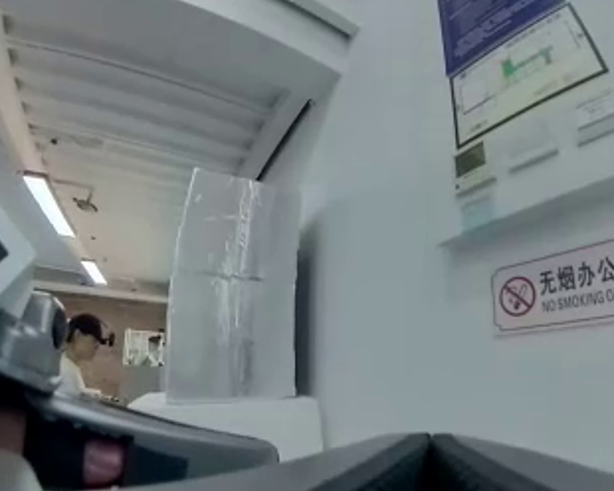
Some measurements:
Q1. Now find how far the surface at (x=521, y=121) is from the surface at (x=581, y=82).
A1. About 113mm apart.

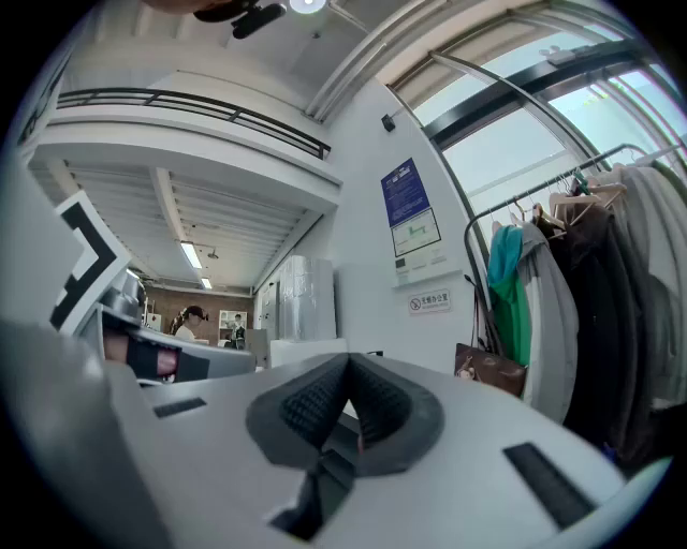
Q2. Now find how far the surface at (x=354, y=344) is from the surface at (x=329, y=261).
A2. About 743mm apart.

